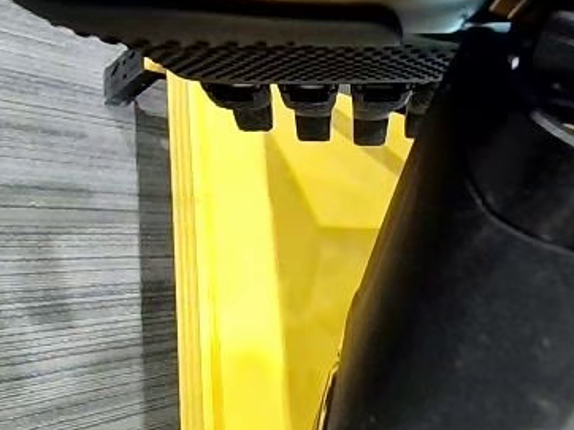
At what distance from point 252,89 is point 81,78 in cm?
56.5

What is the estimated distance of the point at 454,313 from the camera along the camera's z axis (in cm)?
6.3

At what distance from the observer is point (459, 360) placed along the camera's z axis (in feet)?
0.215

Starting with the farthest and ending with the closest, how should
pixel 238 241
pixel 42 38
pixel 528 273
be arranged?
pixel 42 38 → pixel 238 241 → pixel 528 273

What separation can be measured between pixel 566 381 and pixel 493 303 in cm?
1.7

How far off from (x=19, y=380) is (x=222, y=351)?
0.247m

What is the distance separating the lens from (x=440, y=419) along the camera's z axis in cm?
7.1

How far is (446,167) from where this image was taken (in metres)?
0.059

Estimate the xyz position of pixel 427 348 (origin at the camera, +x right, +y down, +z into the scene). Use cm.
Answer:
(2.0, 1.9, 6.7)

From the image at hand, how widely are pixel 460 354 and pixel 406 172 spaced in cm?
2.6

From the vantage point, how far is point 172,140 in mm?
513

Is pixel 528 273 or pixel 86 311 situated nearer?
pixel 528 273

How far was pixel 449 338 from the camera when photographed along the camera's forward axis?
6.5cm

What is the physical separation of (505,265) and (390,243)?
0.056 ft

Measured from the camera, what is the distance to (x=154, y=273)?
65.8 centimetres

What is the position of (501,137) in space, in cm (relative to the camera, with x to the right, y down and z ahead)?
(2.5, -0.9, 5.3)

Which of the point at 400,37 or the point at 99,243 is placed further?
the point at 99,243

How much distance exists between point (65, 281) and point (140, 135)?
0.200 m

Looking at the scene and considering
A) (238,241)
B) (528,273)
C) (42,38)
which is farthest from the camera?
(42,38)

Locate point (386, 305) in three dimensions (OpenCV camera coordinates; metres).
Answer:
(0.015, 0.013, 0.070)

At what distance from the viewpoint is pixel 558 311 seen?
5.9 centimetres

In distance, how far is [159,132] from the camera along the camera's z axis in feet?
2.216

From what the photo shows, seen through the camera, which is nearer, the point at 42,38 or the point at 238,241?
the point at 238,241
